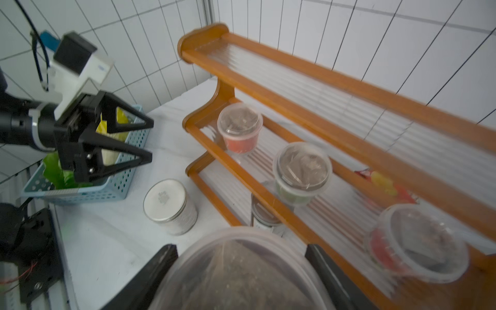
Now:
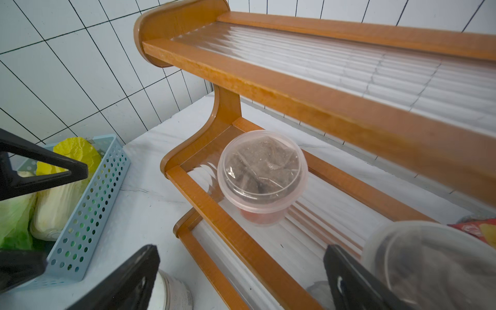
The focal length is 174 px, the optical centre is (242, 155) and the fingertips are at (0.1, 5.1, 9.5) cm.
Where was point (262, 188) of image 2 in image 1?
[238, 130]
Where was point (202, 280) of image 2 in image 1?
[204, 201]
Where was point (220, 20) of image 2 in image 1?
[223, 38]
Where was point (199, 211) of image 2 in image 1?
[206, 148]
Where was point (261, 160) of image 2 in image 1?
[240, 117]
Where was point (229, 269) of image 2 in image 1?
[222, 196]
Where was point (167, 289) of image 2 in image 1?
[186, 193]
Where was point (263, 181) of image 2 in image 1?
[239, 127]
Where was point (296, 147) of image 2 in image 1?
[258, 112]
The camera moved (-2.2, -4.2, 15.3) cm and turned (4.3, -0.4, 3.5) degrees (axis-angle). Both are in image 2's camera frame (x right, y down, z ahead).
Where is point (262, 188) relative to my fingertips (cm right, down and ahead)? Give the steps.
Same point in image 1: (238, 130)
Lens distortion: small, but non-square pixels can throw off triangulation
Depth by eye: about 13.9 cm
Right of the camera = (x - centre x) * depth / focal length = (262 - 242) * 13.9 / 174 = 1.6 cm
Down from the camera = (y - centre y) * depth / focal length = (188 - 155) * 13.9 / 174 = 2.6 cm
From the fingertips = (right, down, depth) - fingertips = (1.6, 2.6, 13.9) - (0.1, 5.1, 9.5) = (1.5, -2.5, 4.4) cm
Between the fingers? no
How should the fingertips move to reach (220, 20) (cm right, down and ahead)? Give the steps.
Same point in image 1: (223, 38)
Lens distortion: small, but non-square pixels can throw off triangulation
Depth by eye: about 18.6 cm
Right of the camera: about -2.3 cm
Down from the camera: about -13.5 cm
From the fingertips = (right, down, depth) - fingertips = (-2.3, -13.5, 18.6) - (0.1, 5.1, 9.5) = (-2.4, -18.6, 9.1) cm
Between the fingers? no
